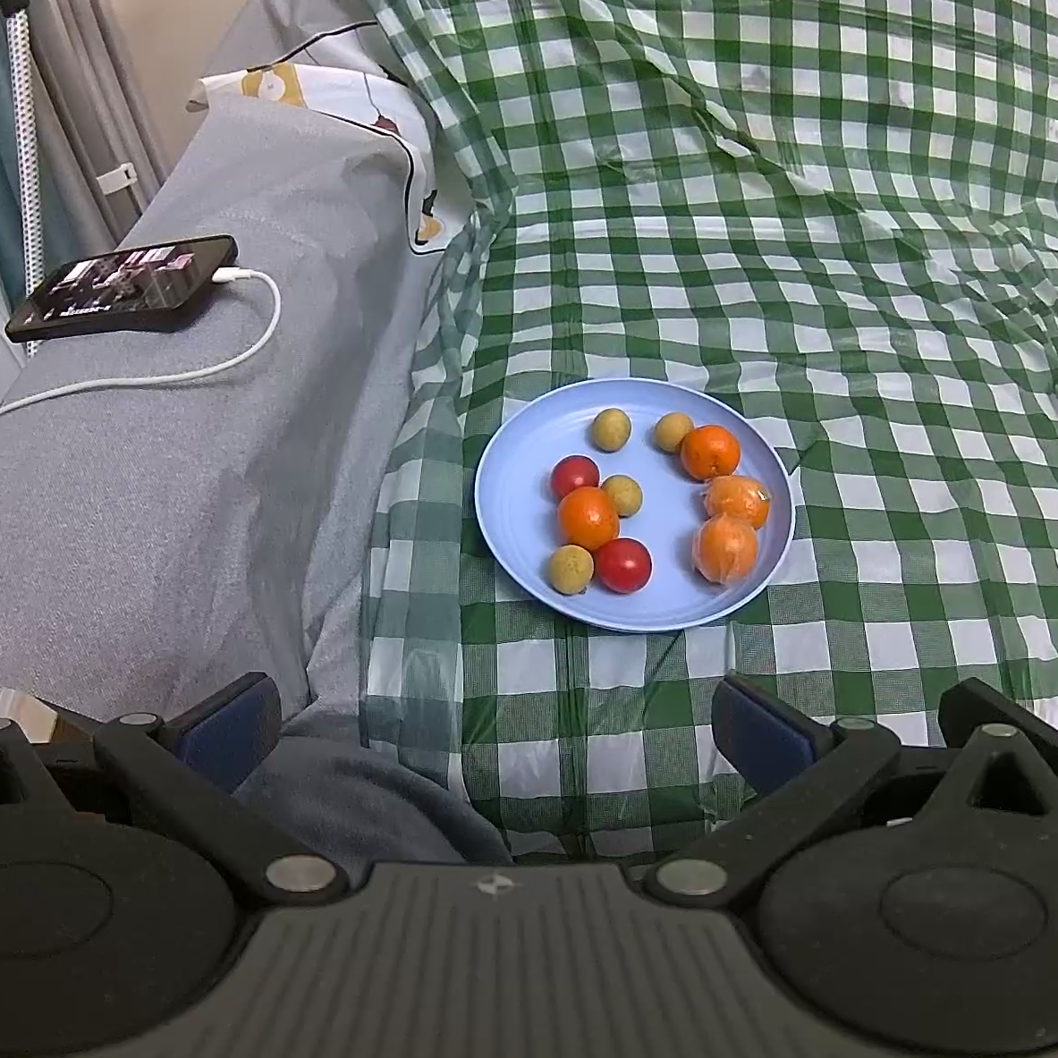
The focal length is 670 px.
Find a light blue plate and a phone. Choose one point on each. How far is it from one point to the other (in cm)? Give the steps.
Light blue plate: pixel (516, 505), depth ~ 40.9 cm
Phone: pixel (148, 287), depth ~ 32.2 cm
Difference in the image plane ~ 24.1 cm
Depth difference = 40.9 - 32.2 = 8.7 cm
Distance = sqrt(difference in the image plane**2 + depth difference**2) = sqrt(24.1**2 + 8.7**2) = 25.6 cm
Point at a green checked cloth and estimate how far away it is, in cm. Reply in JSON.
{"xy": [893, 190], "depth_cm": 59.3}
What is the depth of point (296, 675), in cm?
32.9
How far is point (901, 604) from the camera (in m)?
0.353
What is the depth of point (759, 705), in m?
0.115
